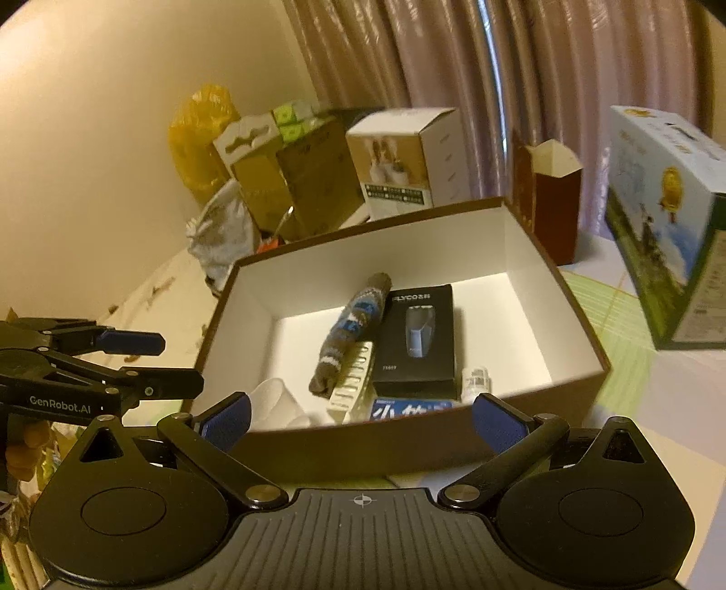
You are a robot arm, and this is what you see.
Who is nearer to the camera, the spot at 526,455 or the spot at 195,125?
The spot at 526,455
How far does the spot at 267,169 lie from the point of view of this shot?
1044 millimetres
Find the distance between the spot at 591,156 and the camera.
949 millimetres
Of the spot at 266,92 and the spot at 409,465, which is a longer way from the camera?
The spot at 266,92
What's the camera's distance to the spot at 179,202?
1436 millimetres
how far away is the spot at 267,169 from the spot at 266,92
845 millimetres
